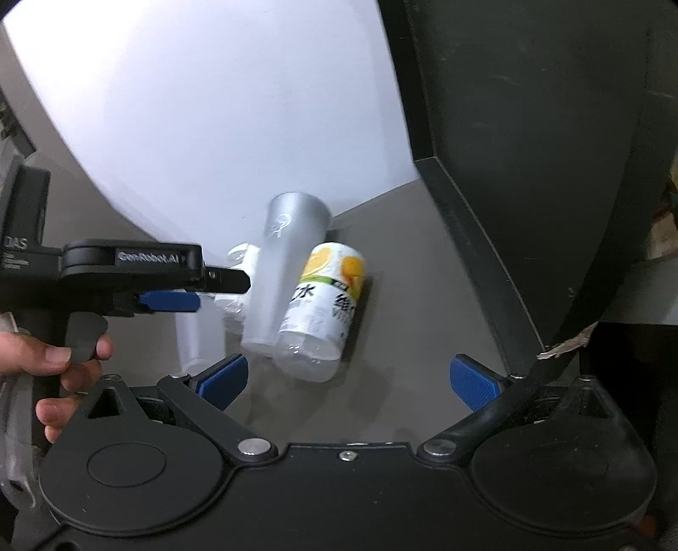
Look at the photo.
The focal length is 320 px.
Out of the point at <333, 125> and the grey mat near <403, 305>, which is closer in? Going with the grey mat near <403, 305>.
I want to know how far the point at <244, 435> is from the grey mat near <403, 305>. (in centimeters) 25.6 cm or so.
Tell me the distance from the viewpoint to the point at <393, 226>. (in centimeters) About 38.1 cm.
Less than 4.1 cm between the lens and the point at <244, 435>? No
